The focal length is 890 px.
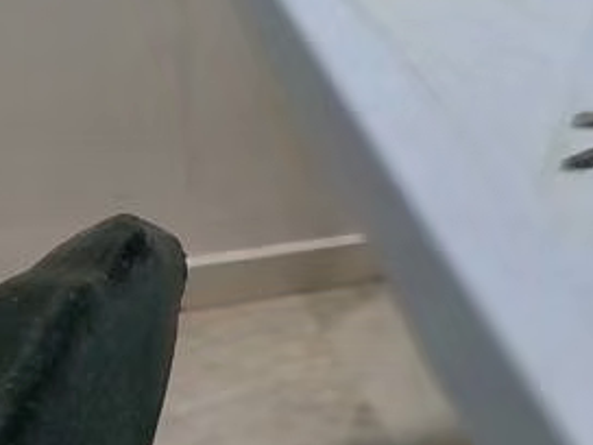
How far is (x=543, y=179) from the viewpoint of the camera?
253mm

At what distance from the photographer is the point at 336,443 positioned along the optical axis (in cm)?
104.6

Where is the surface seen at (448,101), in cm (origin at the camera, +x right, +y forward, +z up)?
(5.1, 28.9, 4.1)

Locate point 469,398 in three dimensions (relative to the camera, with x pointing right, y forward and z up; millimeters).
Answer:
(43, 216, -43)

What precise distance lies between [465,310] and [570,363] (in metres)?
0.032

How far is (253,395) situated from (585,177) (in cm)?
88.6

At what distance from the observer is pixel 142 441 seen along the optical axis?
0.094 metres

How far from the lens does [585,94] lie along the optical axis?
0.970 ft

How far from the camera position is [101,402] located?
0.079 m

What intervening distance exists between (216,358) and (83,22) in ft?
1.459

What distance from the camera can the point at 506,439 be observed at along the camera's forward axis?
0.199 m

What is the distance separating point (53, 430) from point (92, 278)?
0.051 feet

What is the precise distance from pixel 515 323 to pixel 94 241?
133mm

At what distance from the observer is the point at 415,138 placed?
0.883 feet

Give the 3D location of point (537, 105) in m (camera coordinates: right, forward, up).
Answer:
(0.081, 0.288, 0.040)

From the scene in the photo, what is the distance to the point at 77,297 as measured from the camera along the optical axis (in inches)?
3.04

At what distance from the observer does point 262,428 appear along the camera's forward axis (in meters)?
1.062

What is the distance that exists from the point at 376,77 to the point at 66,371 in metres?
0.240
